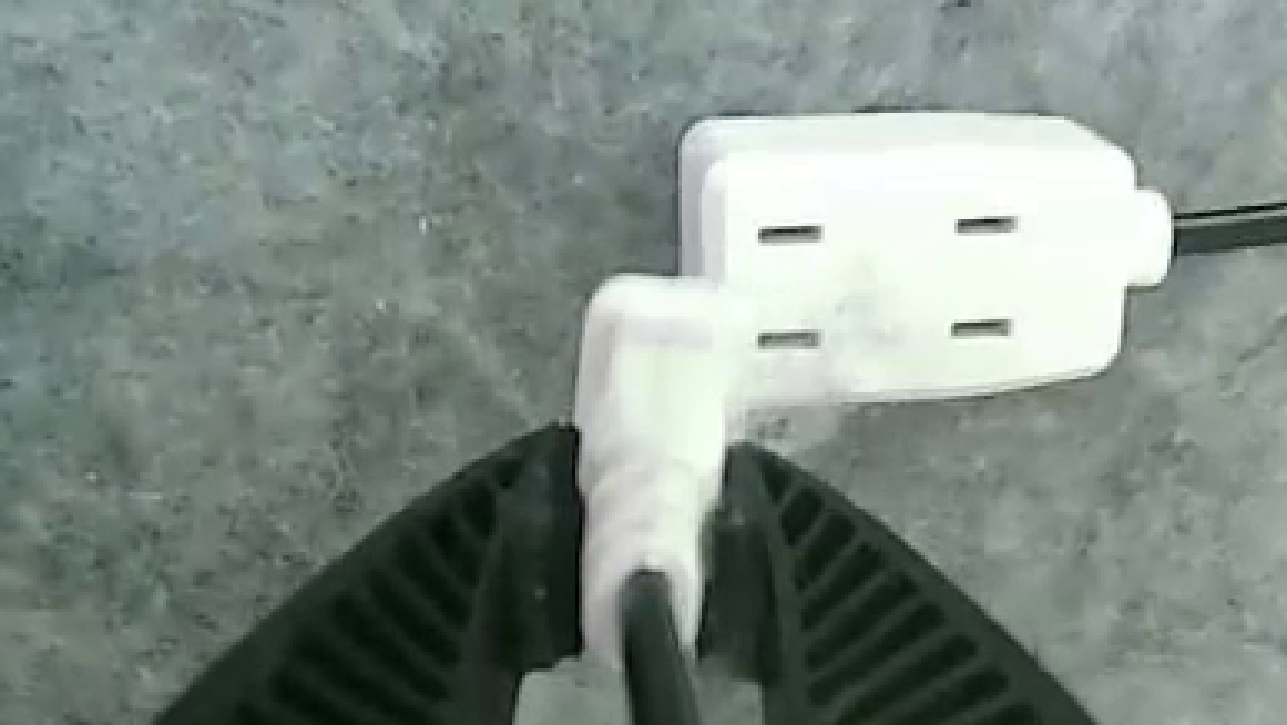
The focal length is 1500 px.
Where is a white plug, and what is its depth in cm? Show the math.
Position in the image: (912, 254)
Opposite edges: (683, 265), (1168, 249)
Apparent size = √((1168 - 683)² + (265 - 249)²) = 485 px
Physical size ≈ 5.6 cm
Distance = focal length · physical size / apparent size = 1500 · 5.6 / 485 = 17.3 cm
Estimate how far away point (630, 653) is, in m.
0.12
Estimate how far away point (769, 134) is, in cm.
16.5
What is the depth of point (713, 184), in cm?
15.8
